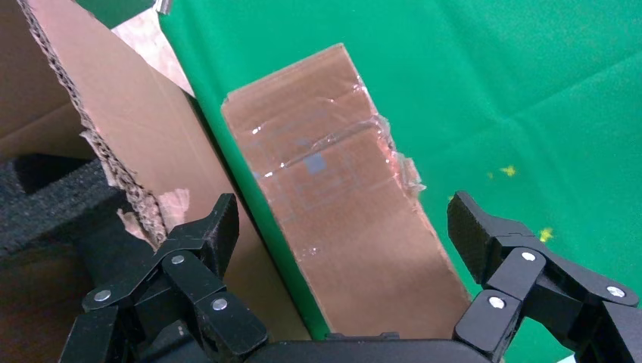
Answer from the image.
distance camera the carton wall at (114, 113)
Use cm. Roughly is fine. Don't use digits. Answer: Sixteen centimetres
Camera distance of point (110, 76) in cm? Roughly is fine. Don't use digits. Answer: Eighteen centimetres
Say whether point (574, 205) is located less than 70 centimetres from the camera that shot this. (yes/no) Answer: Yes
